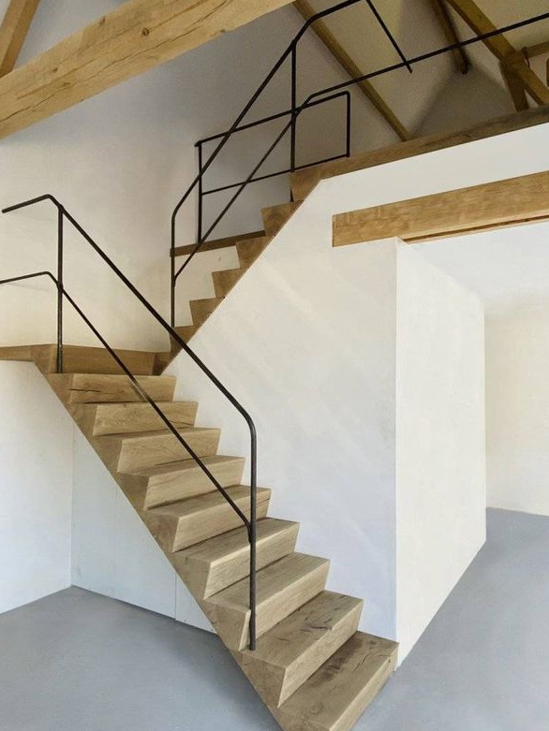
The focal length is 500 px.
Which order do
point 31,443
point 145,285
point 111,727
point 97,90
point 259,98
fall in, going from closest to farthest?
point 111,727 < point 97,90 < point 31,443 < point 145,285 < point 259,98

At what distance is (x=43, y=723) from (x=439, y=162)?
3059 mm

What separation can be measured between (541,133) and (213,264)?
2.62m

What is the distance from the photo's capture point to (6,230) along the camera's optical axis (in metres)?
3.17

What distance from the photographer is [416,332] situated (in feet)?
9.22

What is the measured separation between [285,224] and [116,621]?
2.59 m

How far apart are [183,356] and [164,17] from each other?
77.0 inches

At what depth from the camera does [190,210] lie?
4.42 m

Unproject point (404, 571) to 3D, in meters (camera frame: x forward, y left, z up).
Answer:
(2.57, -0.68, -1.08)

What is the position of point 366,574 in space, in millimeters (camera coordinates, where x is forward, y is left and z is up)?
(2583, -487, -1102)

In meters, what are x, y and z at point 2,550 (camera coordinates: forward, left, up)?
(3.13, 1.70, -1.16)

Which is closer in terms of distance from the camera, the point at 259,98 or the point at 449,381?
the point at 449,381

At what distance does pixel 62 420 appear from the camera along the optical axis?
349 centimetres

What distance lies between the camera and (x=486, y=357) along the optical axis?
583 centimetres

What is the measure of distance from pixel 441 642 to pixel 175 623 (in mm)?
1551

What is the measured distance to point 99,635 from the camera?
9.20ft

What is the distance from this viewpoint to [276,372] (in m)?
2.97

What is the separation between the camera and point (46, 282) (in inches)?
134

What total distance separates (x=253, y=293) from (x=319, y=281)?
0.47 m

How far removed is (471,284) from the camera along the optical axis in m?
3.55

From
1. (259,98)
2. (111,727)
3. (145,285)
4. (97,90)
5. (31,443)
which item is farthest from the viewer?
(259,98)

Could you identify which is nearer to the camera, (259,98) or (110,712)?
(110,712)

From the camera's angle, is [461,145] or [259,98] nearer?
[461,145]
